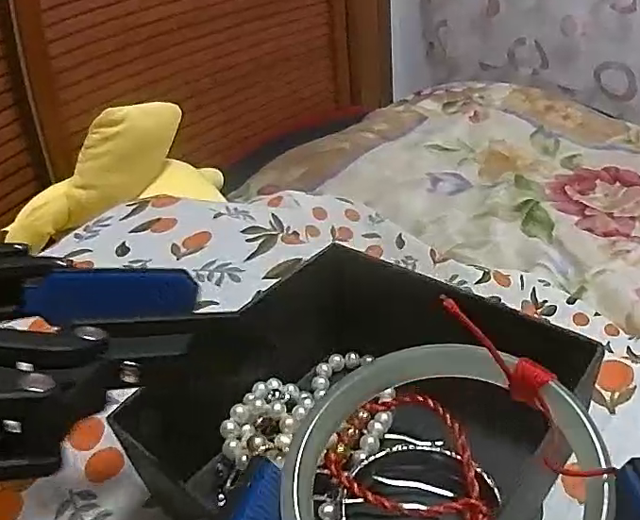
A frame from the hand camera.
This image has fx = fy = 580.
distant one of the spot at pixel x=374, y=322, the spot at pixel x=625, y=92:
spot at pixel x=625, y=92
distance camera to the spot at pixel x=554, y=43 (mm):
1853
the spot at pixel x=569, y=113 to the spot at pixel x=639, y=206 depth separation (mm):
313
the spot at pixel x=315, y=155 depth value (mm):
1084
